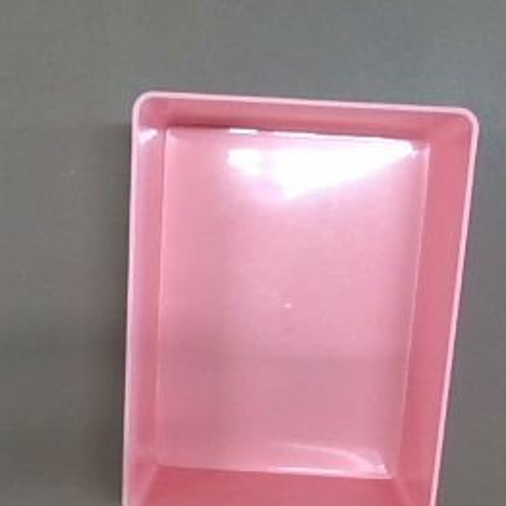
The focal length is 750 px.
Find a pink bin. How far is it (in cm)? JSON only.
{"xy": [300, 224], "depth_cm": 62.9}
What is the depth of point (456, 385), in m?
0.653
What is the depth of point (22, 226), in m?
0.637
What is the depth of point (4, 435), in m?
0.676
